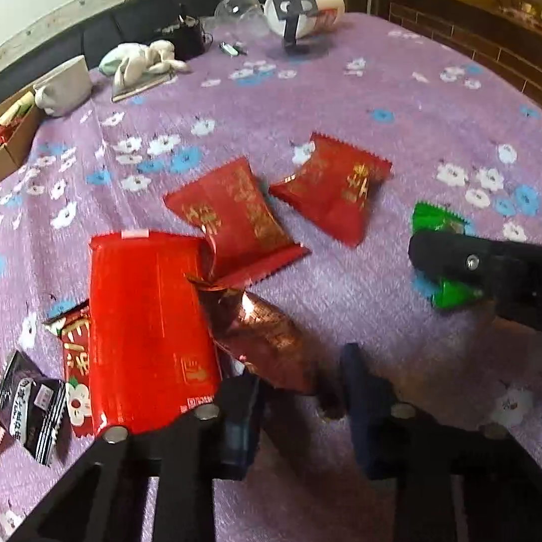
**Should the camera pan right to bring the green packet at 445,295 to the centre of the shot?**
yes

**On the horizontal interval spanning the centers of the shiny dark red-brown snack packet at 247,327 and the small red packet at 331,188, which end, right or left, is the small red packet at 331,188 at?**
right

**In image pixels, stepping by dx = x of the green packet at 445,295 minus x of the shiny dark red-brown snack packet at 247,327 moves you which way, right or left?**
right

